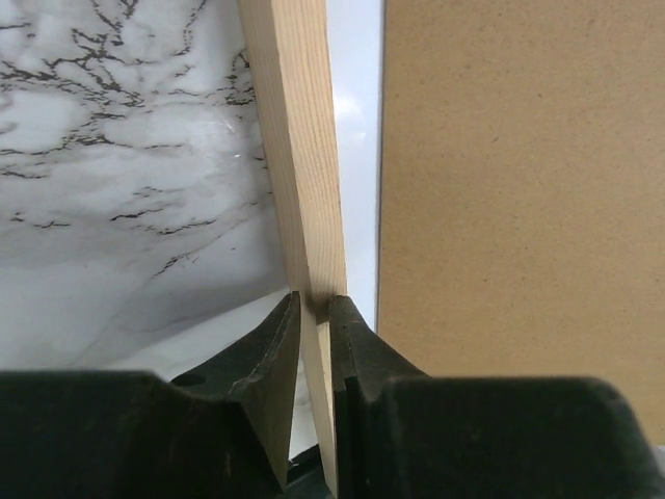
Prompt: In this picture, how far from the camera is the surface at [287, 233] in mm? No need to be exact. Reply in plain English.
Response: The surface at [287, 233] sits 141mm from the camera.

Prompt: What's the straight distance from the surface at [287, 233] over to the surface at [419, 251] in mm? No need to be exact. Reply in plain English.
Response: The straight-line distance between the surface at [287, 233] and the surface at [419, 251] is 73mm.

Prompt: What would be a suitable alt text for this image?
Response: Close-up view of black gripper fingers at a light wooden stick, between a veined white surface and a plain brown board.

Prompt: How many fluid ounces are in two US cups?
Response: Two US cups contain 16 US fluid ounces.

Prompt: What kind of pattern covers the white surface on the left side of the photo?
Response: It has a marble-like pattern of dark, branching veins.

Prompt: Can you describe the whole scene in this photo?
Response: A dark gripper at the bottom of the view has its two fingers around a long, pale strip of wood. To the left is a white surface with dark veins, and to the right is a flat brown board.

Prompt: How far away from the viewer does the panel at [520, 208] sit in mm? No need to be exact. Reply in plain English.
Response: Looking through the camera, the panel at [520, 208] is about 187mm away.

